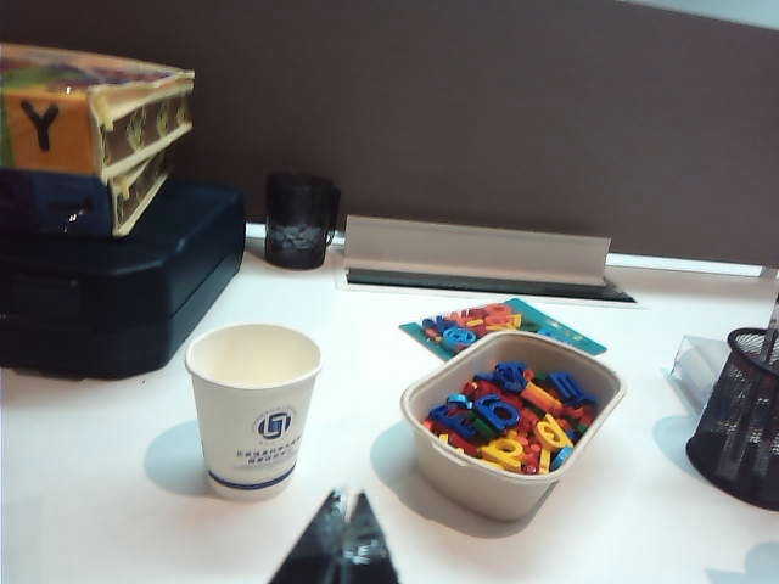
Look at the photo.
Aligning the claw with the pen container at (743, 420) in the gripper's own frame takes 9.6 in right and 7.2 in down.
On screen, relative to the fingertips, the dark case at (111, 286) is higher.
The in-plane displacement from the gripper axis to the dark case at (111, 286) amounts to 7.6 in left and 4.1 in down.
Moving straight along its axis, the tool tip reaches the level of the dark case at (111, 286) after 10.7 in.
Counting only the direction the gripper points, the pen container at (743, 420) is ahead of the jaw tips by 9.1 in.
